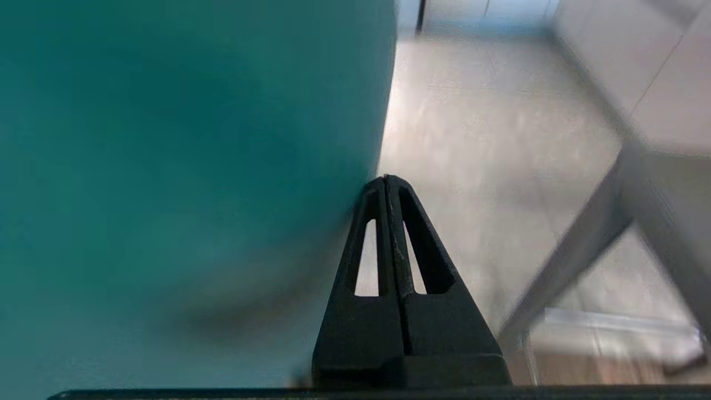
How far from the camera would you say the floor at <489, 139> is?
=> The depth is 1.36 m.
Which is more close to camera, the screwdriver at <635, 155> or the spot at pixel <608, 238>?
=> I can't spot any screwdriver.
